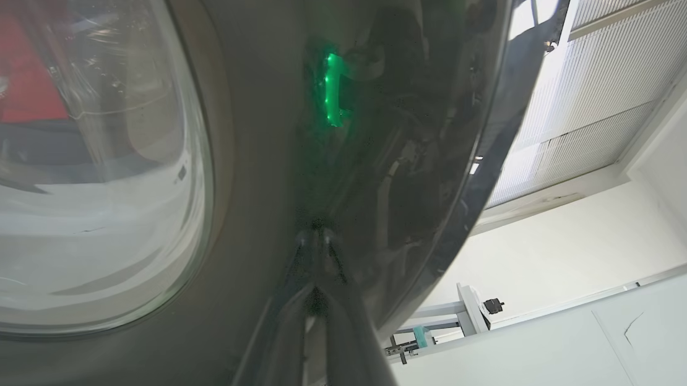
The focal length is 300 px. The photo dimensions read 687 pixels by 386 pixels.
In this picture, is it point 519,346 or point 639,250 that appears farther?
point 639,250

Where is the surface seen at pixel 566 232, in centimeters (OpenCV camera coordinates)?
(133.6, 23.6, 186.0)

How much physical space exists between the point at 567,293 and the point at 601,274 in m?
0.206

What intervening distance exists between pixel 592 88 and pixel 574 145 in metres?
0.398

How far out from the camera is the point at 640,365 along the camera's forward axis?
37.35 inches

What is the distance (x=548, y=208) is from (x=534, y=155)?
0.383 meters

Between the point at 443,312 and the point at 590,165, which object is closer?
the point at 443,312

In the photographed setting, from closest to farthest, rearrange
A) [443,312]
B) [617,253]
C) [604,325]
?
[604,325] → [443,312] → [617,253]

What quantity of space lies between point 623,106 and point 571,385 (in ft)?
4.976

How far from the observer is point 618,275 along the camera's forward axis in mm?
1625

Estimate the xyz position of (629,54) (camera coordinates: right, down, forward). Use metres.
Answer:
(1.363, -0.660, 1.417)

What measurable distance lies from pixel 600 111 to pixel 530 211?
27.83 inches

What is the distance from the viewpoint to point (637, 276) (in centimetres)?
159.0

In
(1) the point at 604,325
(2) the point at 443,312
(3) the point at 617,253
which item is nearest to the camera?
(1) the point at 604,325

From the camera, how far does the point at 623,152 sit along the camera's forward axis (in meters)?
1.928

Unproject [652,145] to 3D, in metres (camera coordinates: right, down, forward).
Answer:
(1.805, -0.277, 1.767)

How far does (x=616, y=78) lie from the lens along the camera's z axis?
4.971ft

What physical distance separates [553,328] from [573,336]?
59mm

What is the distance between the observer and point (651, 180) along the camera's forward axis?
1794 mm

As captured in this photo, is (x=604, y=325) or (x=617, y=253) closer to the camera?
(x=604, y=325)

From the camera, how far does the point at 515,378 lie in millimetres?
1057

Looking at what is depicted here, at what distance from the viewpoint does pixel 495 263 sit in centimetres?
192.3

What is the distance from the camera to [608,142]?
1855 mm
